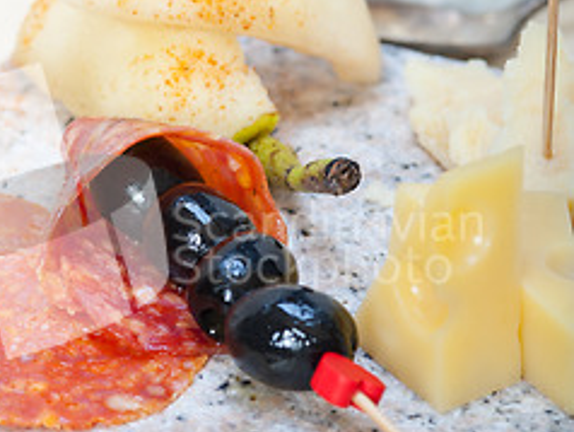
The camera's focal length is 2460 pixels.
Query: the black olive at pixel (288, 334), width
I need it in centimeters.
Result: about 1.7 centimeters
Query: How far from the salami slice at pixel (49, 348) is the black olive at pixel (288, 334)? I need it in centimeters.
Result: about 4.4 centimeters
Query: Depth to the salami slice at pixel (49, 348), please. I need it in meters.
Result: about 0.410 meters
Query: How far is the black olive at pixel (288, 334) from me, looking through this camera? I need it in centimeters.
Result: about 38.9 centimeters
